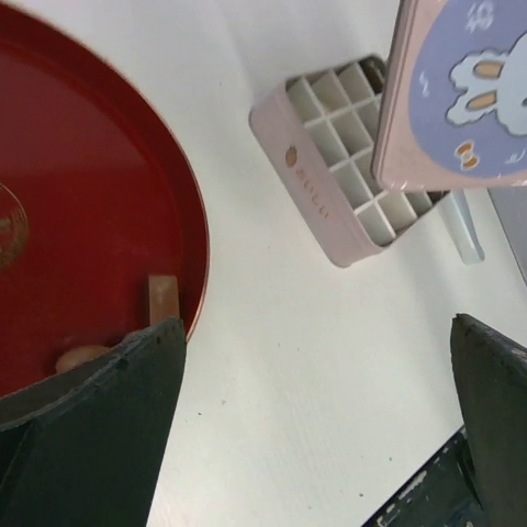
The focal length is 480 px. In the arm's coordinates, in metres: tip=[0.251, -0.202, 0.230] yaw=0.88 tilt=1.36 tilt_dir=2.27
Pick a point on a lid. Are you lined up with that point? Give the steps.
Lid: pixel (494, 59)
Going straight down, the gripper lands at: (109, 400)
Error right in the picture ≈ 0.129 m
Error up in the picture ≈ 0.189 m
Picture right, in the arm's axes = (cos(yaw), sin(yaw)) = (cos(0.88), sin(0.88)) = (0.637, 0.771)
Picture up, in the arm's axes = (-sin(yaw), cos(yaw)) = (-0.771, 0.637)
Move = error right * picture right + error up * picture up = 0.129 * (0.637, 0.771) + 0.189 * (-0.771, 0.637) = (-0.064, 0.220) m
Goal = tip + move = (0.251, -0.202) + (-0.064, 0.220) = (0.187, 0.018) m
Distance to move = sqrt((-0.064)^2 + 0.220^2) = 0.229 m
Lined up (within 0.02 m)? 0.229 >= 0.02, so no
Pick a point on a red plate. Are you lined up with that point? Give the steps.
Red plate: pixel (25, 198)
Going straight down, the gripper lands at: (109, 400)
Error right in the picture ≈ -0.074 m
Error up in the picture ≈ 0.121 m
Picture right, in the arm's axes = (cos(yaw), sin(yaw)) = (cos(0.88), sin(0.88)) = (0.637, 0.771)
Picture up, in the arm's axes = (-sin(yaw), cos(yaw)) = (-0.771, 0.637)
Move = error right * picture right + error up * picture up = -0.074 * (0.637, 0.771) + 0.121 * (-0.771, 0.637) = (-0.140, 0.020) m
Goal = tip + move = (0.251, -0.202) + (-0.140, 0.020) = (0.111, -0.182) m
Distance to move = sqrt((-0.140)^2 + 0.020^2) = 0.141 m
Lined up (within 0.02 m)? 0.141 >= 0.02, so no
